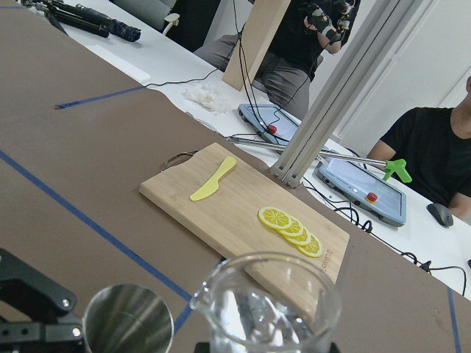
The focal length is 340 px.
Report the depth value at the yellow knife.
0.586 m

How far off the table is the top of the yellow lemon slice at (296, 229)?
0.029 m

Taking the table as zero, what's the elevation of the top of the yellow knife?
0.024 m

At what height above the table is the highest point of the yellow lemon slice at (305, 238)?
0.027 m

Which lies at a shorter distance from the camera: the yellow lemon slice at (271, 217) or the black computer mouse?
the yellow lemon slice

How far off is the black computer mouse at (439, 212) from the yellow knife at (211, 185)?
0.988 m

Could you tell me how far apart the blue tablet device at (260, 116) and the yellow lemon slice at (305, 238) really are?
0.623 m

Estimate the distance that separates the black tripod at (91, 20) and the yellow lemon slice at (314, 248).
1.092 m

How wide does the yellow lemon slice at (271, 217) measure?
0.057 m

